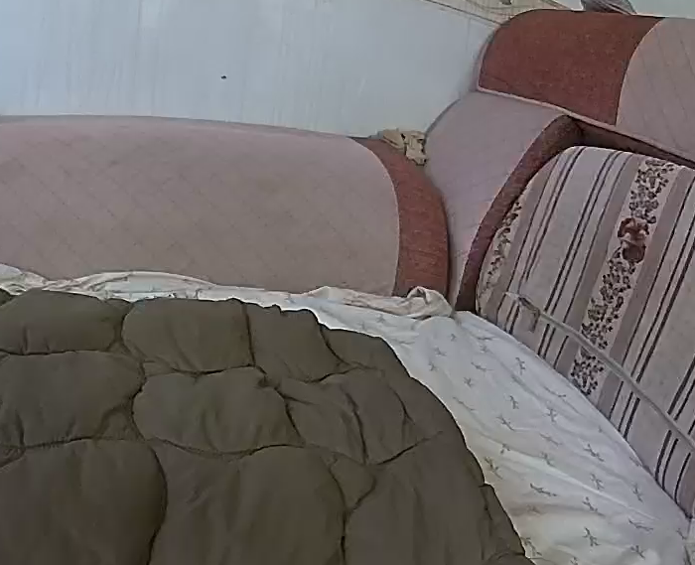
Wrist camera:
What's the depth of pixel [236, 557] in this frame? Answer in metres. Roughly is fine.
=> ~0.24 m
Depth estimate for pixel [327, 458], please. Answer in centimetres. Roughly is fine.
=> ~33 cm
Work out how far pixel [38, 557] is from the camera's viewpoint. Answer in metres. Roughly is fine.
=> ~0.20 m
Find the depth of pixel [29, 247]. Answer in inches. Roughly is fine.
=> ~27 in
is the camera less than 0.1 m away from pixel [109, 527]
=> no
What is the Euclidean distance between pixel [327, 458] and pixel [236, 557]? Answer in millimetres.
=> ~95 mm
